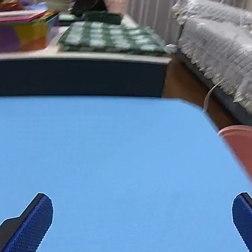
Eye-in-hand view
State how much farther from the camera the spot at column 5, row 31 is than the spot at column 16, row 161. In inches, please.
4.4 inches
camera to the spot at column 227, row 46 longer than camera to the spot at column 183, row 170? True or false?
true
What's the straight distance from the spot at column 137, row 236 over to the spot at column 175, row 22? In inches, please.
93.5 inches
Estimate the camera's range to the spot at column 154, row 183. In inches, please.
13.0 inches
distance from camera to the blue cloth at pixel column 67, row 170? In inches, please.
13.2 inches
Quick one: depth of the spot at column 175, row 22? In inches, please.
87.7 inches
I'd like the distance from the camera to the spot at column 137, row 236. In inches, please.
10.0 inches
